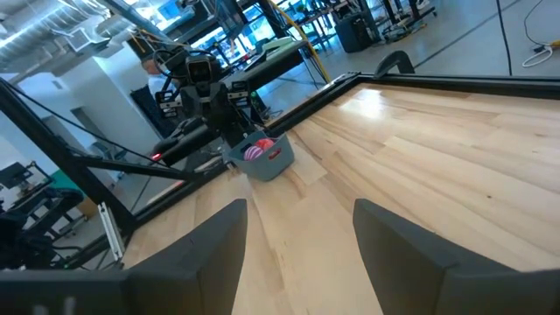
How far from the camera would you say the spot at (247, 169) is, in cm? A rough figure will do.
approx. 59 centimetres
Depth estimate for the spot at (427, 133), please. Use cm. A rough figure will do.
approx. 41 centimetres
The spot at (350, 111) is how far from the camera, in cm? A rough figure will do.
approx. 64 centimetres
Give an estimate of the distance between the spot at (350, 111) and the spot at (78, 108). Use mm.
approx. 5941 millimetres
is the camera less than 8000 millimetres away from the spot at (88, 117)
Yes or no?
yes
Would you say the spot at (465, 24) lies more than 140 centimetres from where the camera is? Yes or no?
yes
